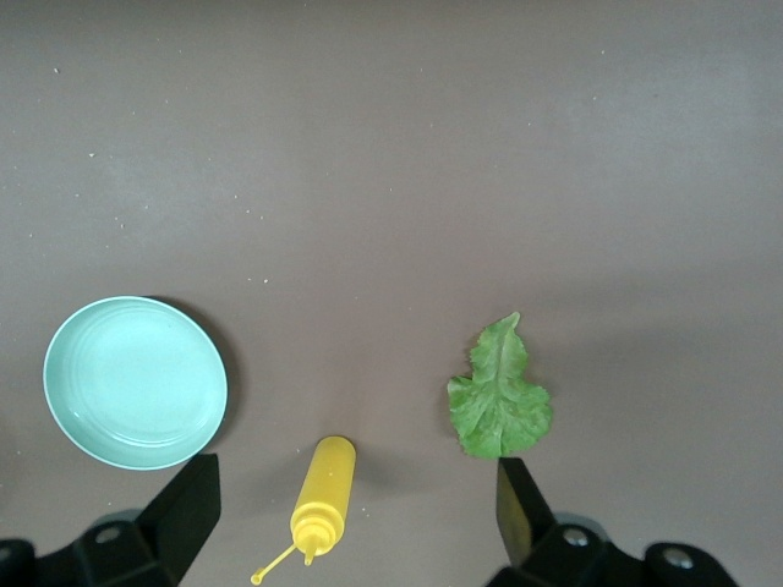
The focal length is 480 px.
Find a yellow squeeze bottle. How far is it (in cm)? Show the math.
Location: (319, 514)
Edge pixels: (295, 509), (343, 533)
Size in pixels = sqrt((343 - 295)^2 + (533 - 509)^2) = 54 px
Physical size ≈ 4.8 cm
Depth = focal length * physical size / size in pixels = 480 * 4.8 / 54 = 42.7 cm
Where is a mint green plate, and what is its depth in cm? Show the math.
Location: (135, 376)
Edge pixels: (44, 382), (226, 382)
Size in pixels = 226 - 44 = 182 px
Physical size ≈ 19.8 cm
Depth = focal length * physical size / size in pixels = 480 * 19.8 / 182 = 52.2 cm
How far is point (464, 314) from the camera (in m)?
0.528
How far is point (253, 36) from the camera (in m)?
0.478
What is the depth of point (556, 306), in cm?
52.7
